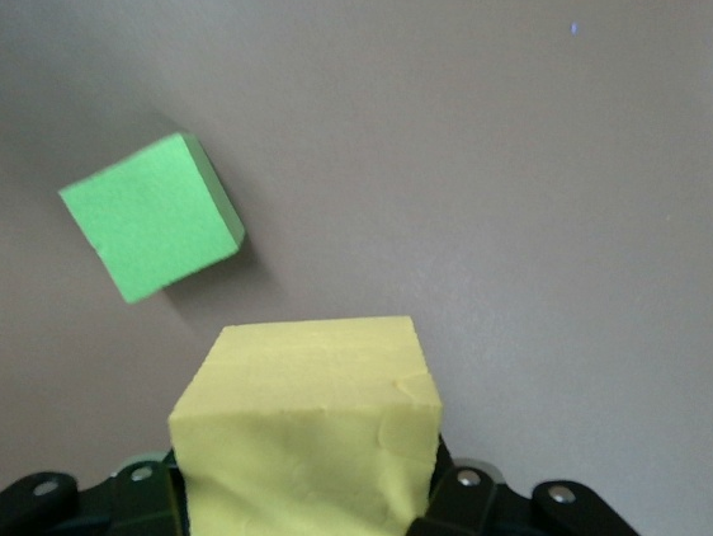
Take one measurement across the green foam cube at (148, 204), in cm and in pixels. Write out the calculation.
Actual size ~ 5.9 cm
Edges: (126, 159), (184, 276)
Size in pixels = sqrt((184 - 126)**2 + (276 - 159)**2) = 131 px
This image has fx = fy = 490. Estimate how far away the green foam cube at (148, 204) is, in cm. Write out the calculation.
Distance from the camera = focal length * actual size / size in pixels = 490 * 5.9 / 131 = 22.1 cm
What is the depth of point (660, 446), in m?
0.366
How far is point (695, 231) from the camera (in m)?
0.335
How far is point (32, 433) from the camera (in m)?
0.295
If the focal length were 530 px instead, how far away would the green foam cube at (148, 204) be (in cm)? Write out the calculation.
Distance from the camera = focal length * actual size / size in pixels = 530 * 5.9 / 131 = 23.9 cm
